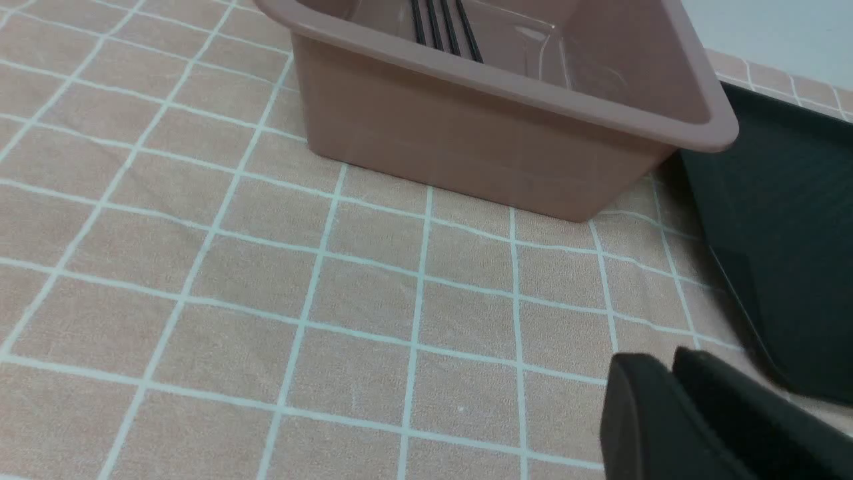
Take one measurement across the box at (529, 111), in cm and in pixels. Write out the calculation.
True size ≈ 21.3 cm
Endpoints: (304, 111), (733, 111)
Size in the image = 733 - 304 = 429 px
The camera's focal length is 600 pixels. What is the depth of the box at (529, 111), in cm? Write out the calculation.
Distance from the camera = focal length · true size / size in the image = 600 · 21.3 / 429 = 29.8 cm
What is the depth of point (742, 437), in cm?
9.0
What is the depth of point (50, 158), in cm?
27.3
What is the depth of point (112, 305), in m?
0.233
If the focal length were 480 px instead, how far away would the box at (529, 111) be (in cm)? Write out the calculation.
Distance from the camera = focal length · true size / size in the image = 480 · 21.3 / 429 = 23.8 cm
